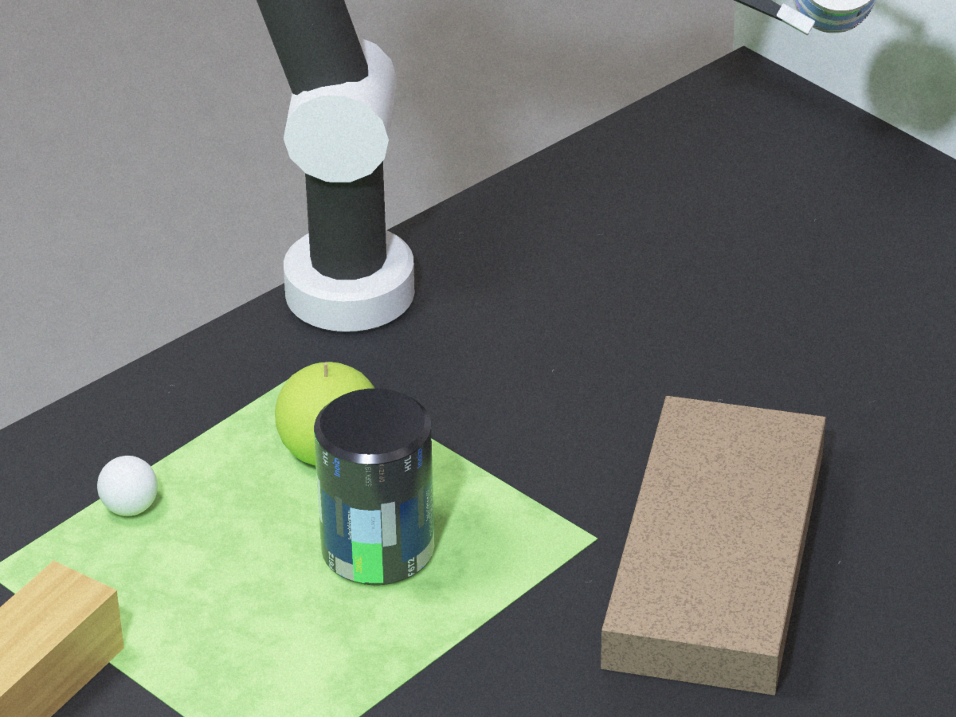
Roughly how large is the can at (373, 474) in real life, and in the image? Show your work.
Actual span ~ 12.6 cm
Edge pixels: (371, 388), (376, 584)
Span in the image = sqrt((376 - 371)**2 + (584 - 388)**2) = 196 px
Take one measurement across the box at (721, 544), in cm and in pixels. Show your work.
Actual span ~ 11.1 cm
Edge pixels: (630, 526), (800, 560)
Span in the image = sqrt((800 - 630)**2 + (560 - 526)**2) = 173 px
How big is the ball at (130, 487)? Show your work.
Actual span ~ 3.9 cm
Edge pixels: (100, 472), (154, 499)
Span in the image = sqrt((154 - 100)**2 + (499 - 472)**2) = 60 px
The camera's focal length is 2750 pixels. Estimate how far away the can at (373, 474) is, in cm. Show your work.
Distance = focal length * actual span / span in the image = 2750 * 12.6 / 196 = 176.8 cm
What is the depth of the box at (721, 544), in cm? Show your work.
Distance = focal length * actual span / span in the image = 2750 * 11.1 / 173 = 176.4 cm
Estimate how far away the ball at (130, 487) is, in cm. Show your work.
Distance = focal length * actual span / span in the image = 2750 * 3.9 / 60 = 178.8 cm
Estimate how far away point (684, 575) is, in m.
1.725
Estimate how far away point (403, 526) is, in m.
1.741
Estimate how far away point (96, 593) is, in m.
1.695
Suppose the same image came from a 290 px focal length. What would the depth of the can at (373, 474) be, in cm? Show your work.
Distance = focal length * actual span / span in the image = 290 * 12.6 / 196 = 18.6 cm
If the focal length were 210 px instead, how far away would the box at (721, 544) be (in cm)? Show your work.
Distance = focal length * actual span / span in the image = 210 * 11.1 / 173 = 13.5 cm
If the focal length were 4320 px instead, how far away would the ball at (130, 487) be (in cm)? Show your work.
Distance = focal length * actual span / span in the image = 4320 * 3.9 / 60 = 280.8 cm
